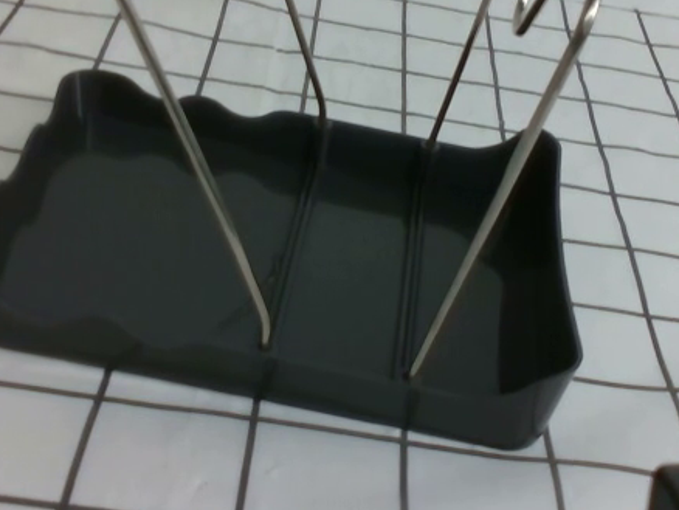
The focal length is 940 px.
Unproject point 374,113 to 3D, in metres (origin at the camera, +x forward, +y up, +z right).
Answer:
(0.468, 0.070, 0.017)

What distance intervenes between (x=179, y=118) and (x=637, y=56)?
28.7 cm

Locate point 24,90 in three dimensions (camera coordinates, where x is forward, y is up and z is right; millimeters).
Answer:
(432, 74, -143)

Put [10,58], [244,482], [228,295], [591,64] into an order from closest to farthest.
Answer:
[244,482]
[228,295]
[10,58]
[591,64]

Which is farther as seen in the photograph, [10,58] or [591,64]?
[591,64]

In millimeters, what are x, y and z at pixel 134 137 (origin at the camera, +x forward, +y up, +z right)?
(414, 51, -90)

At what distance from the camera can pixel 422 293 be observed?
37.2 centimetres

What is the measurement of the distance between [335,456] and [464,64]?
26.7cm

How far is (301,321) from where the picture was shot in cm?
35.0

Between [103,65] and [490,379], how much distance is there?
0.246m

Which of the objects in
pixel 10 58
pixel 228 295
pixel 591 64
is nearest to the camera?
pixel 228 295

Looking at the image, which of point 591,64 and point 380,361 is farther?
point 591,64

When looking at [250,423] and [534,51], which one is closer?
[250,423]

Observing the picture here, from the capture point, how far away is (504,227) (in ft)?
1.340

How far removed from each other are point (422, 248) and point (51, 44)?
21.3 cm

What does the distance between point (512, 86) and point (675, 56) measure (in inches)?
4.88

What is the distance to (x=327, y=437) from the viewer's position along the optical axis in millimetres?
314

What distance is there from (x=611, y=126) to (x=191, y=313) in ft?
0.865

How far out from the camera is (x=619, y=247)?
420 millimetres

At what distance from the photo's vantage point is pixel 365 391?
0.311 metres

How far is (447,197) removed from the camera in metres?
0.415

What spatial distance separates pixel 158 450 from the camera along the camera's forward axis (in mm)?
299

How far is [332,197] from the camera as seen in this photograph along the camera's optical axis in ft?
1.334
